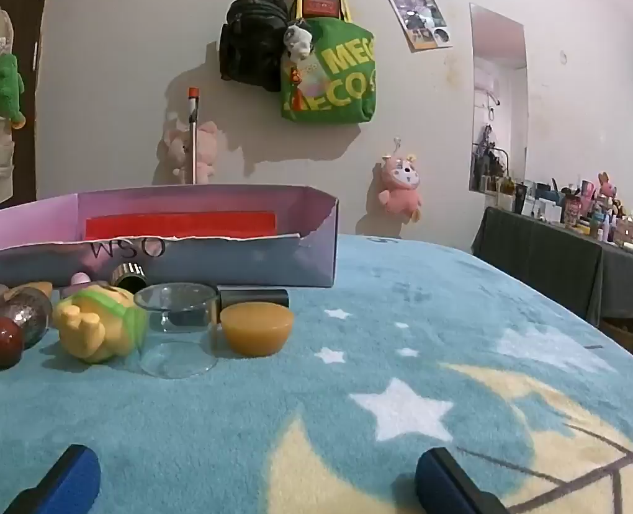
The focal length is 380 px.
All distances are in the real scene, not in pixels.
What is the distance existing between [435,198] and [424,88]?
45.2 cm

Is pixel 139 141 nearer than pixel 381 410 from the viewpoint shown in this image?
No

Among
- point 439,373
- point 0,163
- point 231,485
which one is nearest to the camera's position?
point 231,485

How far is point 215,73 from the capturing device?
126.6 centimetres

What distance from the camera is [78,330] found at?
5.61 inches

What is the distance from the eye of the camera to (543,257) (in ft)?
3.655

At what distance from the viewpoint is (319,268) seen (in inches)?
11.30

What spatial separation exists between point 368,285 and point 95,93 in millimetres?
1418

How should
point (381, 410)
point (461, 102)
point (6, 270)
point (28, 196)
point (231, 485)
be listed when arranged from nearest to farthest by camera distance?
1. point (231, 485)
2. point (381, 410)
3. point (6, 270)
4. point (28, 196)
5. point (461, 102)

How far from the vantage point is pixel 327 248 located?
28.5 cm

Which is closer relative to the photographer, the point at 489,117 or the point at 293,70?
the point at 293,70

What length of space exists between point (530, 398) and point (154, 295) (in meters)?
0.188

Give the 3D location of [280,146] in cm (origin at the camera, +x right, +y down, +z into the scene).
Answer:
(-12.1, -41.2, 136.6)

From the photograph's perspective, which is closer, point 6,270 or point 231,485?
point 231,485

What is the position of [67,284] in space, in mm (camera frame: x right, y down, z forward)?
(-198, 13, 259)

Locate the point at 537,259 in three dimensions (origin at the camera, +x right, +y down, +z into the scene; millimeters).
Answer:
(755, -33, 1151)

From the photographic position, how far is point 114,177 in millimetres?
1293

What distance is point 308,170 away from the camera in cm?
140.0

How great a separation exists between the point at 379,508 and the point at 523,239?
53.74 inches

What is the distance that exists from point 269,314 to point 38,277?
0.211 m

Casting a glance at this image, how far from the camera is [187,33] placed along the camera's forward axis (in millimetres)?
1207

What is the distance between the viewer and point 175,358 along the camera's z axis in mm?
152

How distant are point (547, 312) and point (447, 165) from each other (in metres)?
1.289
